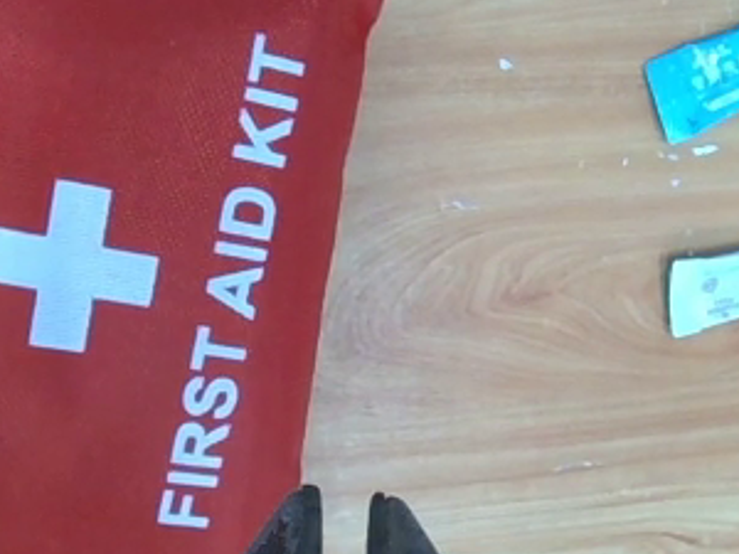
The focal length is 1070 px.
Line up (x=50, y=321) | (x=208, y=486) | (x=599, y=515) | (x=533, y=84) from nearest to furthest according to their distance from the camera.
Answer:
1. (x=50, y=321)
2. (x=208, y=486)
3. (x=533, y=84)
4. (x=599, y=515)

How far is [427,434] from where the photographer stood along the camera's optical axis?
306 millimetres

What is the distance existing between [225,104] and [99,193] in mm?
33

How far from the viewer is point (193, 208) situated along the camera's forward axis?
0.771ft

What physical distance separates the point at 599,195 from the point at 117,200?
14.8 cm

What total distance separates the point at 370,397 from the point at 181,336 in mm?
76

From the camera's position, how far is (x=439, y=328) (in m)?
0.303

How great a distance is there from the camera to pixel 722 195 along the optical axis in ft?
1.077

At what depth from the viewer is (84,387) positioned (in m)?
0.234

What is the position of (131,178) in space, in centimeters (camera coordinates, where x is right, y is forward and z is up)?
(-5.1, 22.9, 2.1)

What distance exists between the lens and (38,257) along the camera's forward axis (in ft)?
0.740

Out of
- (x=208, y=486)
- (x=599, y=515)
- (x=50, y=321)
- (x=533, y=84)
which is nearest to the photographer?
(x=50, y=321)

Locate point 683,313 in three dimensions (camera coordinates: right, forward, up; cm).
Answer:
(9.5, 32.6, -1.2)

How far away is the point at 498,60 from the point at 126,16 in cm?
11.2

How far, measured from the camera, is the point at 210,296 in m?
0.240

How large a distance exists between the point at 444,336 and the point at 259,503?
76mm

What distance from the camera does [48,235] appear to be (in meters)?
0.225

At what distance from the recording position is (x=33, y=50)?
8.70 inches

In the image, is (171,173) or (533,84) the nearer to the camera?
(171,173)

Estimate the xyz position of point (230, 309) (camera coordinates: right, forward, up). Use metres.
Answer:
(-0.032, 0.242, -0.008)

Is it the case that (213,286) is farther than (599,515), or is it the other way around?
(599,515)

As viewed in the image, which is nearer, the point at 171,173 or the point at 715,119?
the point at 171,173

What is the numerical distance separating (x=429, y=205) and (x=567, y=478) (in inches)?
3.78
